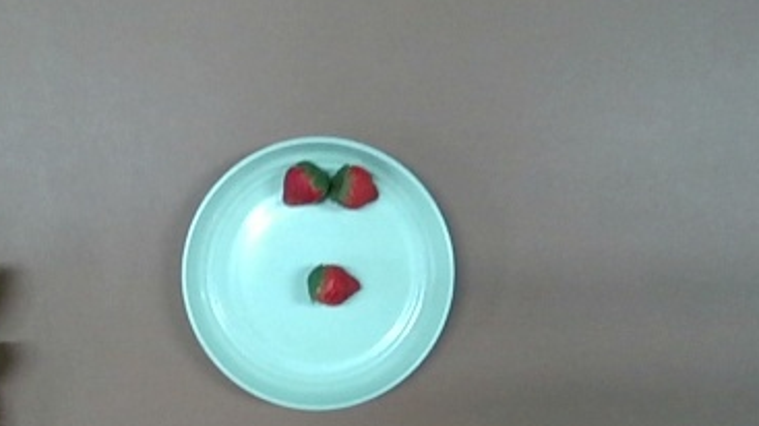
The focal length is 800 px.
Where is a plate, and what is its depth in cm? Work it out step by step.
Pixel: (300, 354)
Edge pixels: (318, 137), (318, 408)
Span in pixels = 408 - 137 = 271 px
Physical span: about 19.9 cm
Depth = focal length * physical span / span in pixels = 800 * 19.9 / 271 = 58.7 cm
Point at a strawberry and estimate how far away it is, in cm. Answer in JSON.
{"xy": [334, 284], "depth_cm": 58.0}
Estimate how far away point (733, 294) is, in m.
0.607
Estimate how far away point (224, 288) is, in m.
0.604
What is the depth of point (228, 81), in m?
0.589
